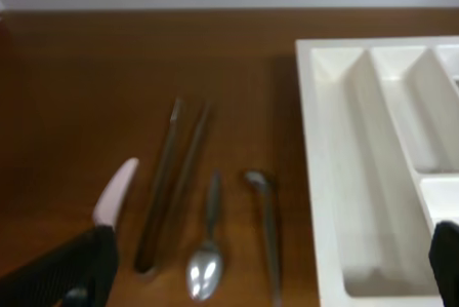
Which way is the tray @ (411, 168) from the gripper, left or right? Right
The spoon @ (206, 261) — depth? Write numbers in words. Two hundred eighty-nine millimetres
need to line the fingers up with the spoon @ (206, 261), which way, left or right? Left
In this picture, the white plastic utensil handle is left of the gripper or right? Left
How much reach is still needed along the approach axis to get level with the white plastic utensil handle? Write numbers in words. One hundred ninety-five millimetres
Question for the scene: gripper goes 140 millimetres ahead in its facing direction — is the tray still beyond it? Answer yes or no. Yes
